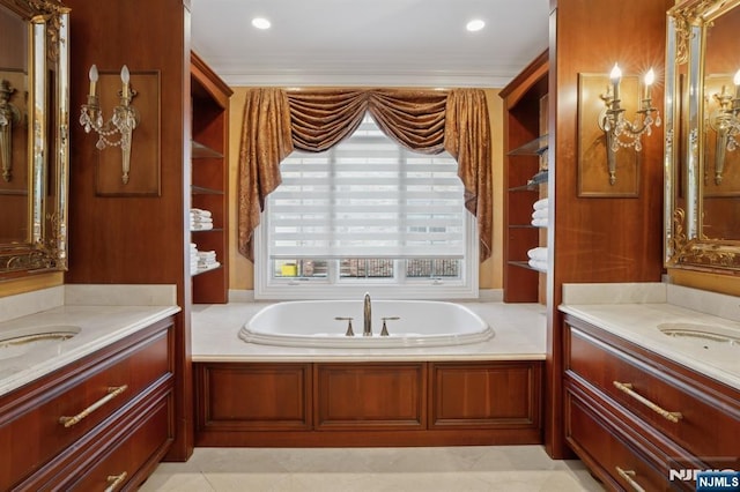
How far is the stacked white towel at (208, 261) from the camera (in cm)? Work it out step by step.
Edge pixels: (197, 264), (220, 264)
Real size ≈ 16.9 cm
Apparent size = 220 - 197 = 23 px
Focal length ≈ 410 px
Distance = focal length · real size / apparent size = 410 · 16.9 / 23 = 301.3 cm
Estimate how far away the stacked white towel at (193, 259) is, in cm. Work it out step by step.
Edge pixels: (192, 242), (192, 275)
Real size ≈ 23.2 cm
Apparent size = 275 - 242 = 33 px
Distance = focal length · real size / apparent size = 410 · 23.2 / 33 = 288.2 cm
